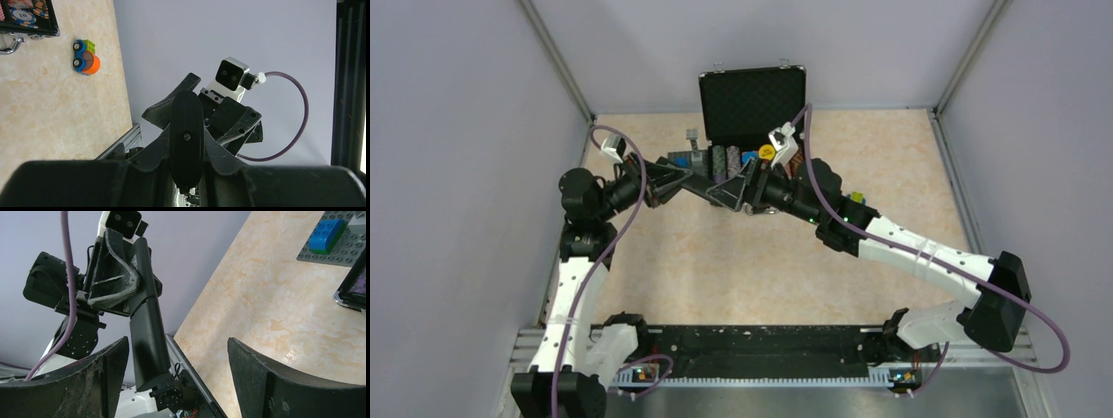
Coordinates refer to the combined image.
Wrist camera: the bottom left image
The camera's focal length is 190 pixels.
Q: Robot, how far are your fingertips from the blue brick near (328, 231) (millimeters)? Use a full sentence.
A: The separation between the fingertips and the blue brick near (328, 231) measures 406 mm.
